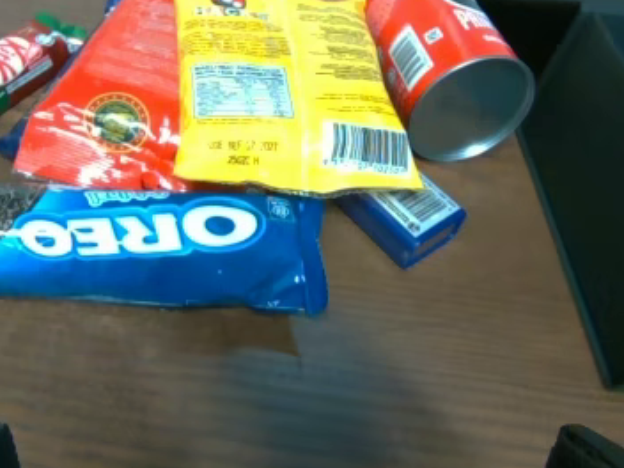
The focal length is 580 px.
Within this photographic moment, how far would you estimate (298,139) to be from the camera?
244mm

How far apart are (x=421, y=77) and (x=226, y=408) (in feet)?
0.61

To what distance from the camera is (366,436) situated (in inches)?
8.73

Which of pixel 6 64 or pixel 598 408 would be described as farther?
pixel 6 64

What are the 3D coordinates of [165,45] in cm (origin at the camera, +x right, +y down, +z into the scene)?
(-7.2, -9.2, 27.9)

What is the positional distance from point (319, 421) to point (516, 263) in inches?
5.38

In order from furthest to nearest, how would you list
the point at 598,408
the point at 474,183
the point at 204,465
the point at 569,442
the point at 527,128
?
the point at 527,128
the point at 474,183
the point at 598,408
the point at 204,465
the point at 569,442

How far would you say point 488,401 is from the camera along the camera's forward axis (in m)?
0.24

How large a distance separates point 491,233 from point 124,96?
19.5 centimetres

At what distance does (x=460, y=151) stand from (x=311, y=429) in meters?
0.19

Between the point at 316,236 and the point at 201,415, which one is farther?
the point at 316,236

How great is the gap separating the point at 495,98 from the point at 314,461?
20.3cm

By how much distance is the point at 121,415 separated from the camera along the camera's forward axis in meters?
0.21

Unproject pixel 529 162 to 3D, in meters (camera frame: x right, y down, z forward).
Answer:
(0.128, -0.042, 0.349)

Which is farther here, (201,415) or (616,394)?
(616,394)

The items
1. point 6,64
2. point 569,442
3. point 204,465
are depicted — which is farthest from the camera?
point 6,64

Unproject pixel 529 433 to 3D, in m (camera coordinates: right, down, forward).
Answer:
(0.088, 0.081, 0.237)

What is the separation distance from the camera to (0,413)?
0.20m

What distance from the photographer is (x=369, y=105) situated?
10.33 inches

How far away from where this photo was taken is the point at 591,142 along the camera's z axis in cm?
29.2

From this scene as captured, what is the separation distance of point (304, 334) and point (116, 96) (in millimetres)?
138

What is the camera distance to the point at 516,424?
23.9cm

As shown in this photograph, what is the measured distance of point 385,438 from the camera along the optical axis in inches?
8.77
